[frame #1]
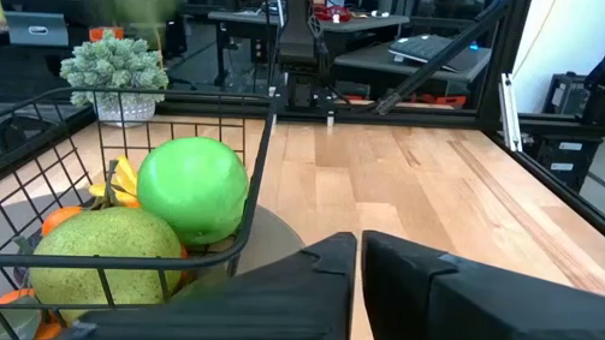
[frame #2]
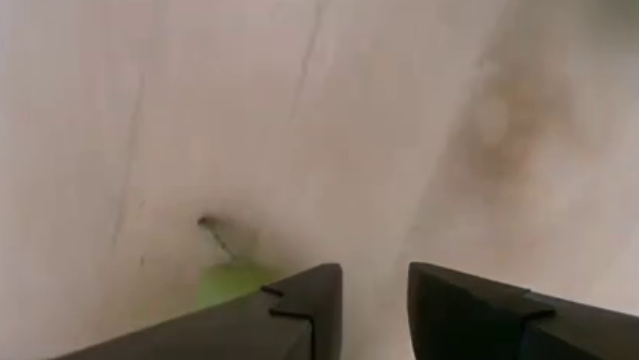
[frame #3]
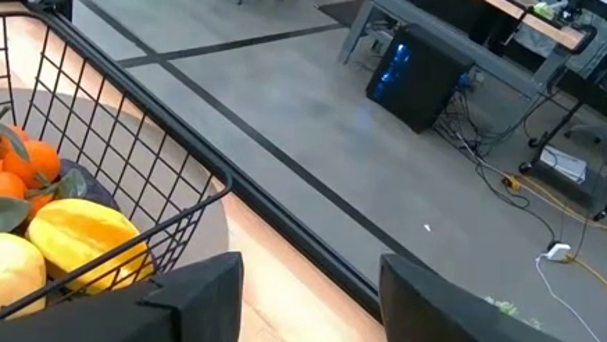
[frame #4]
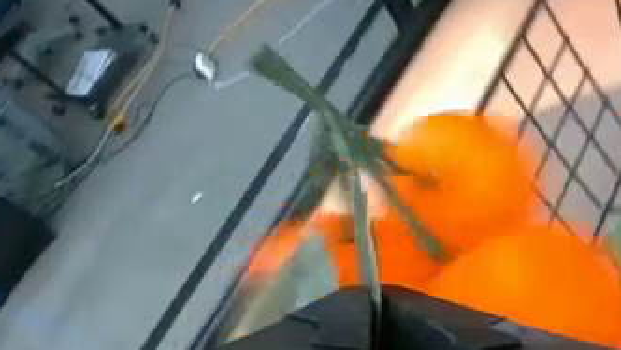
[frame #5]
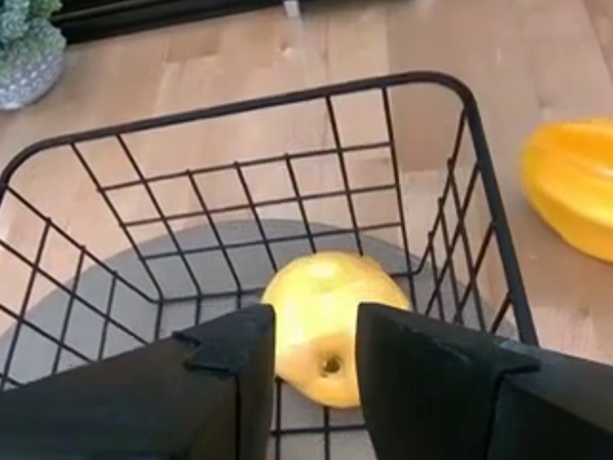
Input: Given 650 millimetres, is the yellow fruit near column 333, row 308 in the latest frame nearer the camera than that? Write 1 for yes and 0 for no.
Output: 1
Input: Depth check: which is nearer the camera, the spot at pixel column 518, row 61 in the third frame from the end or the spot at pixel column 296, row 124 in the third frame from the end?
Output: The spot at pixel column 296, row 124 in the third frame from the end, it seems.
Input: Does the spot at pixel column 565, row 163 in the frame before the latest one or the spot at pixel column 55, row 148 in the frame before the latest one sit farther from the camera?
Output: The spot at pixel column 55, row 148 in the frame before the latest one, by depth.
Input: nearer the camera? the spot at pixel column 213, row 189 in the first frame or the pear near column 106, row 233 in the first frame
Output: I'd say the pear near column 106, row 233 in the first frame.
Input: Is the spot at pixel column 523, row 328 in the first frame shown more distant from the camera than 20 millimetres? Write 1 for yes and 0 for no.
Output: 1
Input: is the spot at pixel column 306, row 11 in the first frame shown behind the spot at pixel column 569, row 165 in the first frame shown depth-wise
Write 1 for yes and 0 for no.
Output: 0
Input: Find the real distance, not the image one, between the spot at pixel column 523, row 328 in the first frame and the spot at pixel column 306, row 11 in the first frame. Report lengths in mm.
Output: About 660 millimetres, straight-line.
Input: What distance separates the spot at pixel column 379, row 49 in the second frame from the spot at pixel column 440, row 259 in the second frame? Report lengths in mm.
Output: Looks like 70 millimetres.
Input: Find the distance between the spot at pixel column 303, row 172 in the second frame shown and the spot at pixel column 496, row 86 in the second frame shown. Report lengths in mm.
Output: It comes to 63 millimetres.
